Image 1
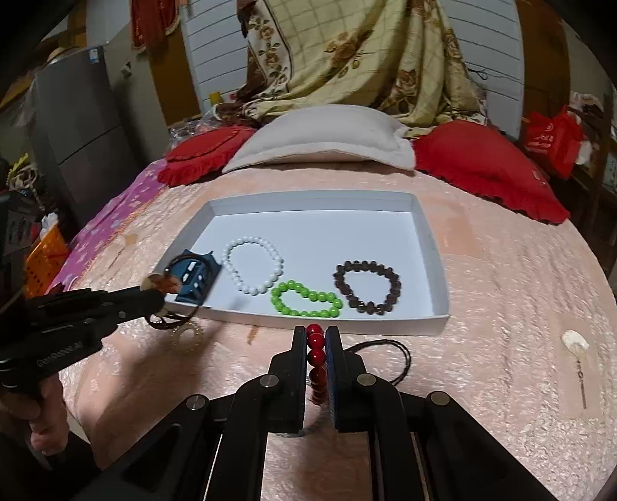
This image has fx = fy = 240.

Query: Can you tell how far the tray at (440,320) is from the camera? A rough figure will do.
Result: 18 cm
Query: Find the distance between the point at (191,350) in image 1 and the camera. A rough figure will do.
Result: 22 cm
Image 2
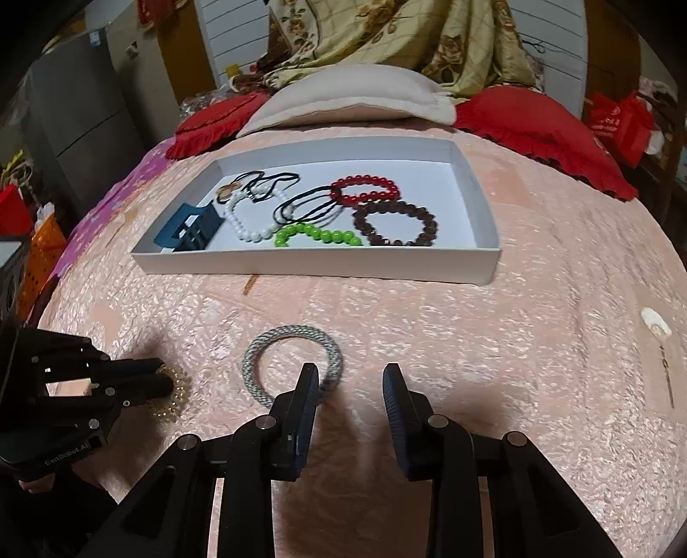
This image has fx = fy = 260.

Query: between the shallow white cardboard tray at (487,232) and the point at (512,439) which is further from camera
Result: the shallow white cardboard tray at (487,232)
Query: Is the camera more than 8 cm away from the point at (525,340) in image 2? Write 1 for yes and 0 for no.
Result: 1
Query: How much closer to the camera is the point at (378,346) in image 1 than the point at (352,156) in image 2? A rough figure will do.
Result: 10 cm
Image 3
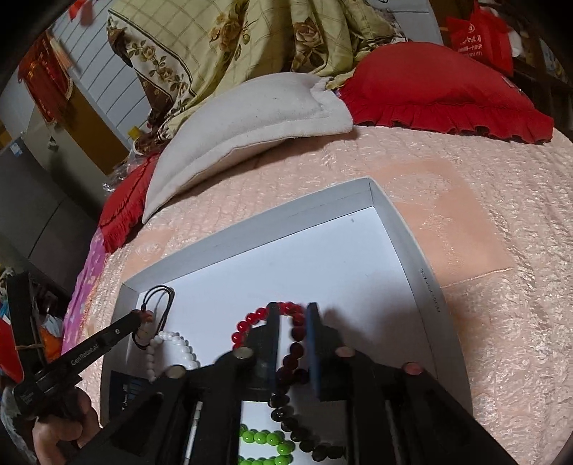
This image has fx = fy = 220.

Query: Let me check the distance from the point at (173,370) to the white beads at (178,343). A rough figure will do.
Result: 14 cm
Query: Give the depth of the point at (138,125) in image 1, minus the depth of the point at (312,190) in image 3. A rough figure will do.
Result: 96 cm
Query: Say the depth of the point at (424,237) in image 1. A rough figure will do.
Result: 26 cm
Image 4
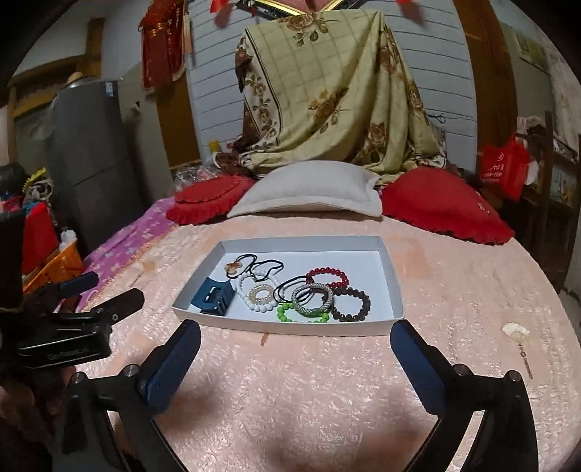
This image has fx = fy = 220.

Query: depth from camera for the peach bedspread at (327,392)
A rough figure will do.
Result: 21 cm
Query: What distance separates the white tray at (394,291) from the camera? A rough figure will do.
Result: 30 cm
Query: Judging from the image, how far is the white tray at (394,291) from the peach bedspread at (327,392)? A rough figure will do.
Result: 17 cm
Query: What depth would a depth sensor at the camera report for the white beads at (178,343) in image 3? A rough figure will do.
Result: 18 cm
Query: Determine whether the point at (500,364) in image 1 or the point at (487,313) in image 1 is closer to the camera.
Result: the point at (500,364) in image 1
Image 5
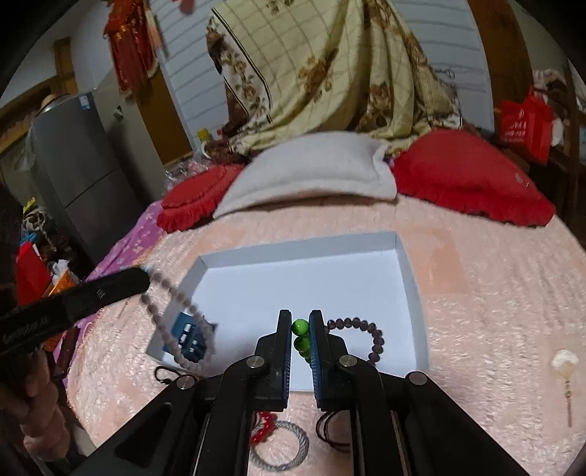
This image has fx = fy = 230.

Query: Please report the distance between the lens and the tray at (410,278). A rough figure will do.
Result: 24 cm
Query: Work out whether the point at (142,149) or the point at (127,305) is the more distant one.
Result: the point at (142,149)
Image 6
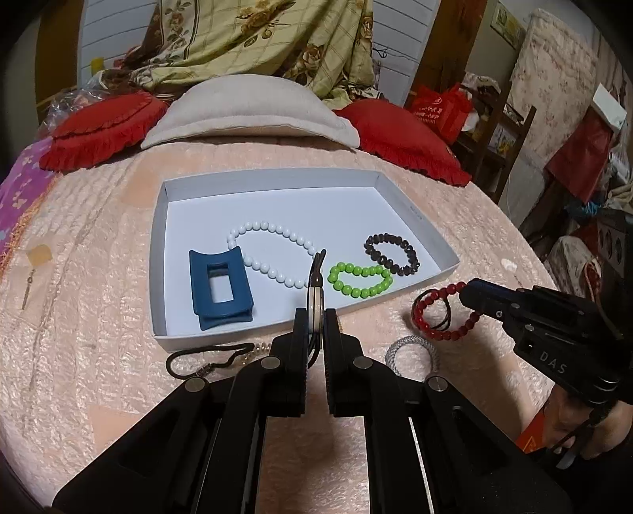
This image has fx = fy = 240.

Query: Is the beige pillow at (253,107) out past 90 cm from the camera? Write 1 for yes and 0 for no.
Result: 0
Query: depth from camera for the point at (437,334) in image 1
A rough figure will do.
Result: 19 cm
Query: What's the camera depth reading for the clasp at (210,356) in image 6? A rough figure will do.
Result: 17 cm
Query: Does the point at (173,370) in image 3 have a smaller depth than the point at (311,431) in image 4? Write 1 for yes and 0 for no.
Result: 1
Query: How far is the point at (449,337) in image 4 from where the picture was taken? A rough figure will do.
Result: 23 cm
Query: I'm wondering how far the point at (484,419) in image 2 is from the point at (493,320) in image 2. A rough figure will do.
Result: 6 cm
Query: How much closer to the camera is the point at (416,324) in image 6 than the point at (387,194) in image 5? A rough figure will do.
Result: 15 cm
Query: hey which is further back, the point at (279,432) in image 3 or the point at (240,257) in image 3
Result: the point at (240,257) in image 3
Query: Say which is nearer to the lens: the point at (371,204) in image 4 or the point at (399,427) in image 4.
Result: the point at (399,427) in image 4
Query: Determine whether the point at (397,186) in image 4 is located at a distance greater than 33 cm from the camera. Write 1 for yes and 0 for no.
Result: 1
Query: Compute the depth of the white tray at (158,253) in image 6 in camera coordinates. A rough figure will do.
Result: 21 cm
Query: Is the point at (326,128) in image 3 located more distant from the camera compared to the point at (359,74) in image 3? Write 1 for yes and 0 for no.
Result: 0
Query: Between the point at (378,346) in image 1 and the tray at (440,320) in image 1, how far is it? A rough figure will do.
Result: 6 cm
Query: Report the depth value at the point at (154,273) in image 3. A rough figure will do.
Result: 24 cm
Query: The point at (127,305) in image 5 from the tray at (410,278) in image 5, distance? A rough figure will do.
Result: 54 cm
